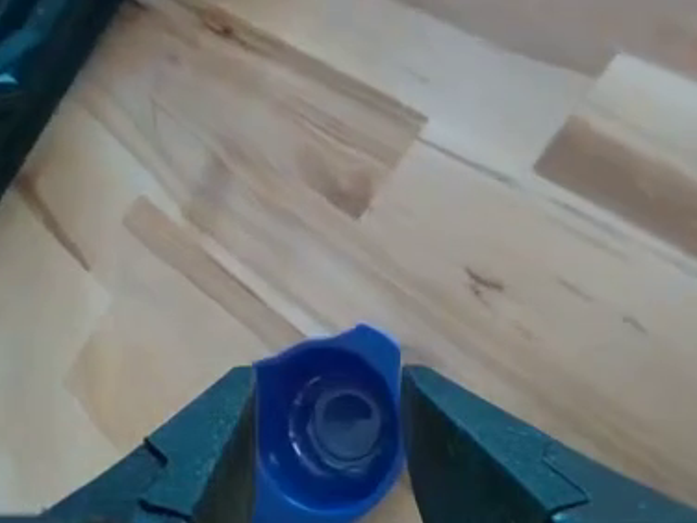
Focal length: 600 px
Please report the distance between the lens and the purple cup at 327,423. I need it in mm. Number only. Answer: 201
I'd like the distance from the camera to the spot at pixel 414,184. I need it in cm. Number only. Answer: 21.5
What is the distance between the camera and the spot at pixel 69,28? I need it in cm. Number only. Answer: 28.6
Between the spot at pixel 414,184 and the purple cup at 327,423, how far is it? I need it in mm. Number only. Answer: 88
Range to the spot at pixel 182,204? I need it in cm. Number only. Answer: 25.3
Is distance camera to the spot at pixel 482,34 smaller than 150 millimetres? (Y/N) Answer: N
